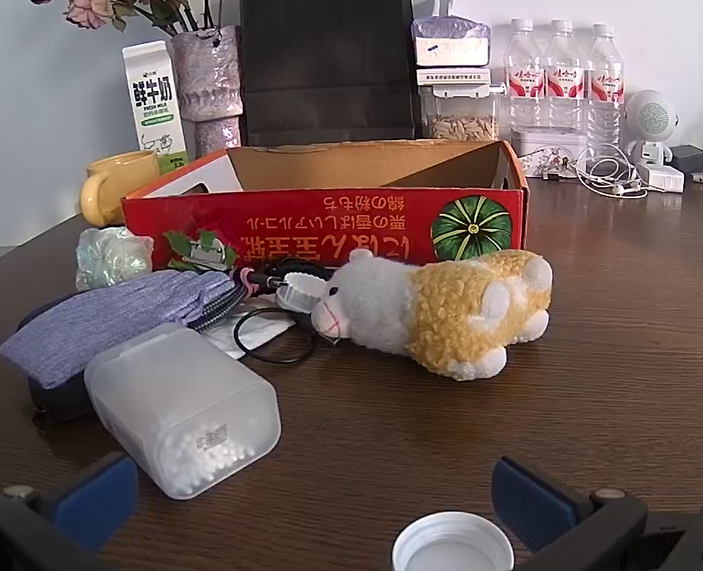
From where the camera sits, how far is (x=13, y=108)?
1.031 meters

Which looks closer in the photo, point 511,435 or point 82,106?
point 511,435

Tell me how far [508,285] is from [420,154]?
34.4 cm

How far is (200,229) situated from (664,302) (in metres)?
0.354

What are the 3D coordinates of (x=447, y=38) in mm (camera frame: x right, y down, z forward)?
(131, -331, 673)

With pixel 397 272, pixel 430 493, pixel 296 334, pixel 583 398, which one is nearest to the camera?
pixel 430 493

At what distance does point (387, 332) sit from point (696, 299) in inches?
10.10

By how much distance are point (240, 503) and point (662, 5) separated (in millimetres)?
891

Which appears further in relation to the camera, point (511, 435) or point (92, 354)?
point (92, 354)

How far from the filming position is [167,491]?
0.686 feet

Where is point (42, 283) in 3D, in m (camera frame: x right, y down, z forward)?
(-0.303, -0.007, 0.479)

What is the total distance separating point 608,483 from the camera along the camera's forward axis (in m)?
0.209

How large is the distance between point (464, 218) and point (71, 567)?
36.1 centimetres

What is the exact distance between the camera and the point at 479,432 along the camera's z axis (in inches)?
9.80

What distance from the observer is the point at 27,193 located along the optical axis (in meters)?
1.111

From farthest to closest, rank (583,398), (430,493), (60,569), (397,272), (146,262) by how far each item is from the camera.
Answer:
(146,262)
(397,272)
(583,398)
(430,493)
(60,569)

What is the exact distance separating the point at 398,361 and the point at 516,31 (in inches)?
25.68

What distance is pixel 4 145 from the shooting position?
42.33 inches

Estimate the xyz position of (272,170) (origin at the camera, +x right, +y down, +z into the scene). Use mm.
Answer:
(-93, -138, 640)

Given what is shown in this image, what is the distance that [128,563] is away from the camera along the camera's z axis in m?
0.182

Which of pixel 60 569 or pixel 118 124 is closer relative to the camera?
pixel 60 569

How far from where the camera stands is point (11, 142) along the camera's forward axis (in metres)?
1.068

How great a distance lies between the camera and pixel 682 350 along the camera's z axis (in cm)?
30.0
